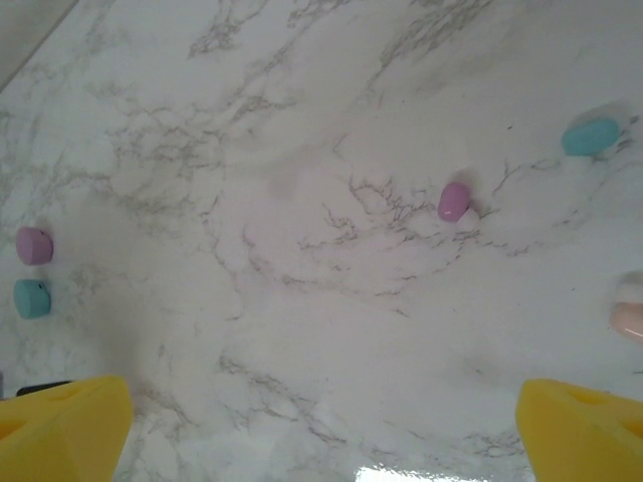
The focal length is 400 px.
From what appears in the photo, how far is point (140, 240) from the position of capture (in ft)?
1.291

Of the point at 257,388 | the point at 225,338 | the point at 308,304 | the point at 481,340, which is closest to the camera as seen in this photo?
the point at 481,340

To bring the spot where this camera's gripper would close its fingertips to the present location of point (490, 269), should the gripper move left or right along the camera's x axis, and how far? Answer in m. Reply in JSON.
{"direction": "right", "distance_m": 0.088}

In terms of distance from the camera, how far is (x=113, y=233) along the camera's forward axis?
0.424 m

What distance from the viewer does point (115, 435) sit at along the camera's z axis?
8.8 cm

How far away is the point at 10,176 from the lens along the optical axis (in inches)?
23.72

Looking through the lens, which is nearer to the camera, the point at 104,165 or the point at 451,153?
the point at 451,153

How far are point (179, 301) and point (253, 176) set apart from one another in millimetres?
138

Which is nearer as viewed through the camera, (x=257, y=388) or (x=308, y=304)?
(x=308, y=304)

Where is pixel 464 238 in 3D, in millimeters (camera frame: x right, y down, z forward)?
(77, -3, 213)

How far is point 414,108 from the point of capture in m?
0.231

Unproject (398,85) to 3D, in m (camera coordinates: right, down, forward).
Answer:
(0.046, -0.095, 0.237)

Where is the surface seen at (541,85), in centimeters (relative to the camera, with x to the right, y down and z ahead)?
(10.8, -7.8, 19.3)

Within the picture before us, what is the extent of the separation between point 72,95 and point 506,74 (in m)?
0.501

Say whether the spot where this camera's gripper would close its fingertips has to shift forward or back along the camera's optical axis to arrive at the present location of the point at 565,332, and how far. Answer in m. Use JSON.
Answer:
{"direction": "forward", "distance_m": 0.093}

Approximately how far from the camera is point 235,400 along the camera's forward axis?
0.311 metres

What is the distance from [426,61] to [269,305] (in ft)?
0.629

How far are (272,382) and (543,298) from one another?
0.621 feet

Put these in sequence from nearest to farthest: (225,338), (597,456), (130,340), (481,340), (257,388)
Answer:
1. (597,456)
2. (481,340)
3. (257,388)
4. (225,338)
5. (130,340)

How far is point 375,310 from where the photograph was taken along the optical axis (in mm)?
243

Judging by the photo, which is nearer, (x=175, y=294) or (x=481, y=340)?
(x=481, y=340)

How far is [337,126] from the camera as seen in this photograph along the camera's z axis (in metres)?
0.262

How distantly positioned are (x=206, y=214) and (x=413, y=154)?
186mm

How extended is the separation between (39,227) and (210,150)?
35.6 centimetres

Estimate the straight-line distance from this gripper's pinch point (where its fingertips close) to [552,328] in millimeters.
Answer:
146

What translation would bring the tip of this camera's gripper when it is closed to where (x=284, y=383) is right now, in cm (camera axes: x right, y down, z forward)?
(-2.7, 6.4, 19.0)

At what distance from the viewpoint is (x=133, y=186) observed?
40.3cm
